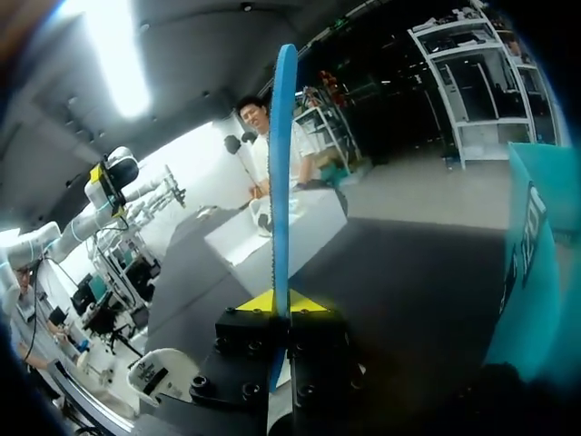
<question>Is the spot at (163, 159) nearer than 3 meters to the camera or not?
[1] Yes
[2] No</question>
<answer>2</answer>
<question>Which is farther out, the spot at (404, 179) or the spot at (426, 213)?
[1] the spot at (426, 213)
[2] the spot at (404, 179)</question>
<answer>2</answer>
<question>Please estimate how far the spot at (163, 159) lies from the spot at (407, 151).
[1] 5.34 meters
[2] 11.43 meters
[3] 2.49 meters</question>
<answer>1</answer>
